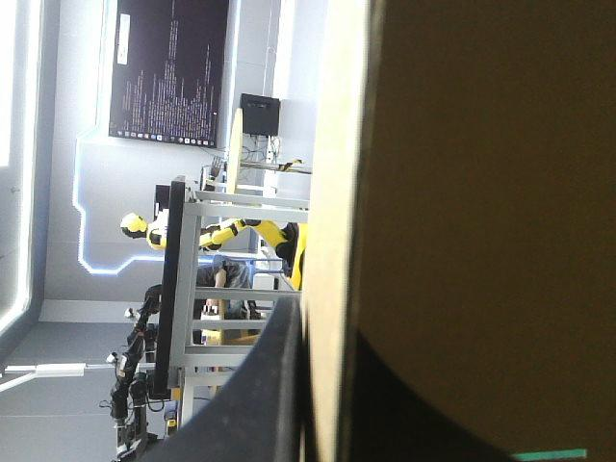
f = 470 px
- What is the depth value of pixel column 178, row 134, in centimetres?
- 437.0 cm
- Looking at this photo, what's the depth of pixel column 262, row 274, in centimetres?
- 340.8 cm
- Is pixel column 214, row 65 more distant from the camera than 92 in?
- yes
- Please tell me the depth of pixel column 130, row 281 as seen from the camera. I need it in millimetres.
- 4586 mm
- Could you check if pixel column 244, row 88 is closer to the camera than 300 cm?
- no
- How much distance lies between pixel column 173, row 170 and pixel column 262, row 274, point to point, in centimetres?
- 162.4 cm
